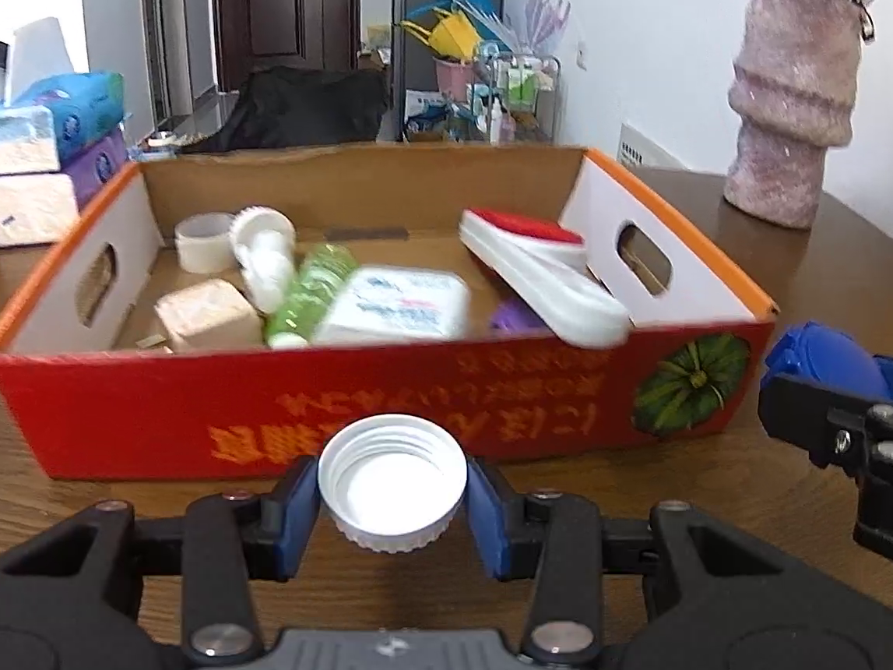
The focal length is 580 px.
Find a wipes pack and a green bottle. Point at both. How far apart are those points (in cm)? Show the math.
Wipes pack: pixel (395, 305), depth ≈ 25.9 cm
Green bottle: pixel (313, 290), depth ≈ 29.7 cm
Offset in the image plane ≈ 4.3 cm
Depth offset = 29.7 - 25.9 = 3.8 cm
Straight-line distance = √(offset in the image plane² + depth offset²) = √(4.3² + 3.8²) = 5.7 cm
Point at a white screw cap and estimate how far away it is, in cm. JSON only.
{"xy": [392, 479], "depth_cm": 14.9}
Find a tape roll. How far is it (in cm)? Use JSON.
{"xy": [202, 241], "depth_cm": 35.9}
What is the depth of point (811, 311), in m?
0.35
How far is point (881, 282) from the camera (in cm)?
40.0
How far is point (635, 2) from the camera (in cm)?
126.9
